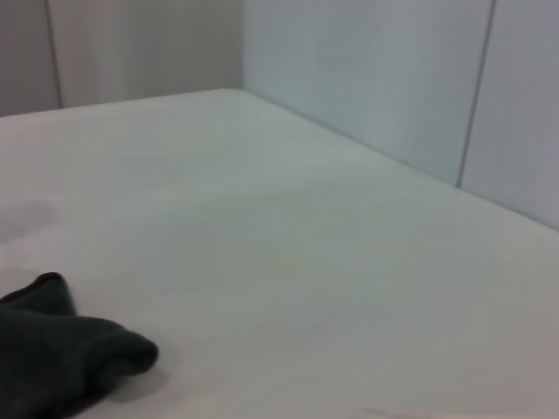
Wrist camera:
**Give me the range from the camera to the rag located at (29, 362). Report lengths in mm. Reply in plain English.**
The rag located at (29, 362) lies at roughly 301 millimeters from the camera.

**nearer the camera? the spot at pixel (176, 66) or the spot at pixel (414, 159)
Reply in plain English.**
In this photo, of the spot at pixel (176, 66) and the spot at pixel (414, 159), the one closer to the camera is the spot at pixel (414, 159).

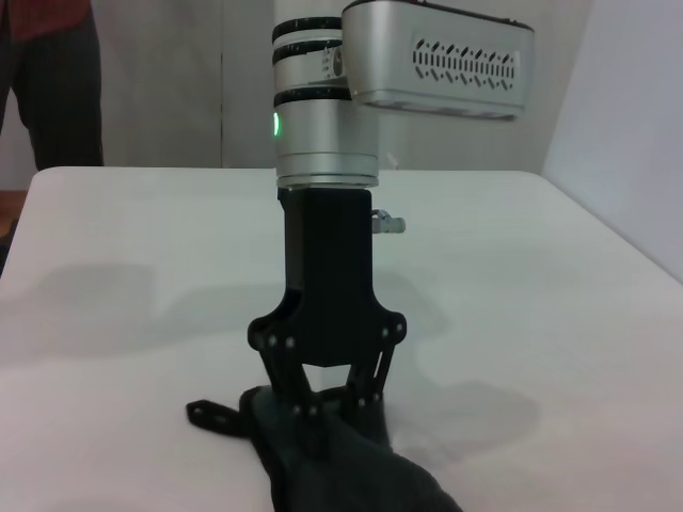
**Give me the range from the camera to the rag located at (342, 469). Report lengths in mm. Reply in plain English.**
The rag located at (342, 469) lies at roughly 327 millimeters from the camera.

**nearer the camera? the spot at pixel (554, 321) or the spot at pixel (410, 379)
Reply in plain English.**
In this photo, of the spot at pixel (554, 321) and the spot at pixel (410, 379), the one closer to the camera is the spot at pixel (410, 379).

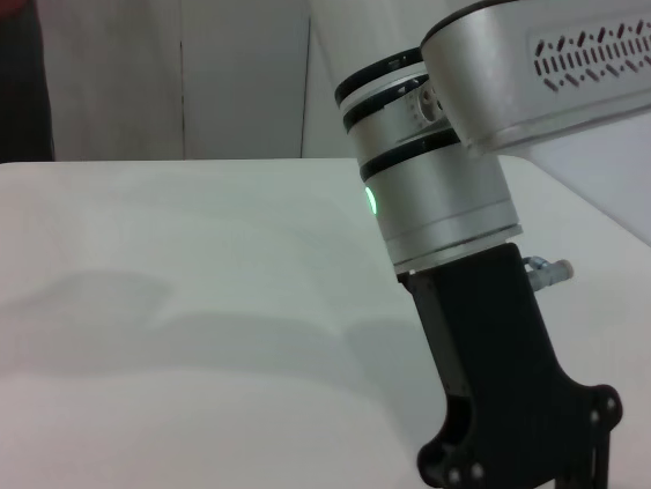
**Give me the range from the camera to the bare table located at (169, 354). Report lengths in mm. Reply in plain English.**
The bare table located at (169, 354) lies at roughly 444 millimeters from the camera.

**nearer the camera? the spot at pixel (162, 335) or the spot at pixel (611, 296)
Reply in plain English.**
In this photo, of the spot at pixel (162, 335) and the spot at pixel (611, 296), the one closer to the camera is the spot at pixel (162, 335).

